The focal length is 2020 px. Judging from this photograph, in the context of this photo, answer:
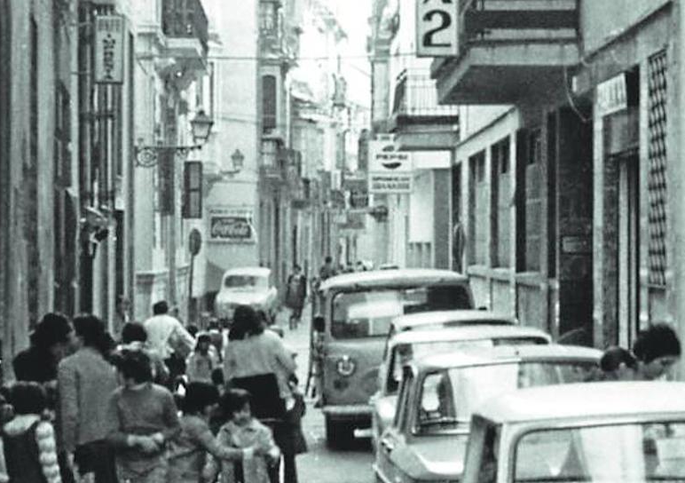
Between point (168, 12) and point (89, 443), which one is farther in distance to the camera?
point (168, 12)

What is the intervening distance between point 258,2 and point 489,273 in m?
37.5

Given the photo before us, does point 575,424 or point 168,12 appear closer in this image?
point 575,424

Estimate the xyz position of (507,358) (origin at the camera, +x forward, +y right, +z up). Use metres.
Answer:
(12.46, 1.02, -0.72)

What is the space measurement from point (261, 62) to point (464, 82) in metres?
44.2

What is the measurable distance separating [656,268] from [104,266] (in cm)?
1188

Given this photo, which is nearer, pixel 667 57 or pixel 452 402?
pixel 452 402

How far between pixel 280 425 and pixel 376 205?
59.1 meters

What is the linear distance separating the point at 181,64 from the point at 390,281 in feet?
70.7

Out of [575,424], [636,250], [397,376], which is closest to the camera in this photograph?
[575,424]

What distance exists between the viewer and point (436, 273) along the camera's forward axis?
2252 centimetres

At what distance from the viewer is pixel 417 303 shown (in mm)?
22177

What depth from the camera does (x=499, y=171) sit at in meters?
32.3

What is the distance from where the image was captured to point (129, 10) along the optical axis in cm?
3229

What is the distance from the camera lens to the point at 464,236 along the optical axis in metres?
37.7

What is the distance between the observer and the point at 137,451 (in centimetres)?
1218

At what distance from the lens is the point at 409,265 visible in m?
54.0

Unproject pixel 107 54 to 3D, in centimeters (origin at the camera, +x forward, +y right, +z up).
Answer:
(2666, -310, 247)

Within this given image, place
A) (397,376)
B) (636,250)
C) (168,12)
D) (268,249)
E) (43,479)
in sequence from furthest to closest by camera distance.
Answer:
(268,249) > (168,12) > (636,250) > (397,376) > (43,479)

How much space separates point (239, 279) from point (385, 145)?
710cm

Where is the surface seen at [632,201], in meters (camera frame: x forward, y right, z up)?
(21.30, 3.05, 0.41)

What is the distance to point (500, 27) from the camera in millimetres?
24002

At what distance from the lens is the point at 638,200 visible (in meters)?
20.9
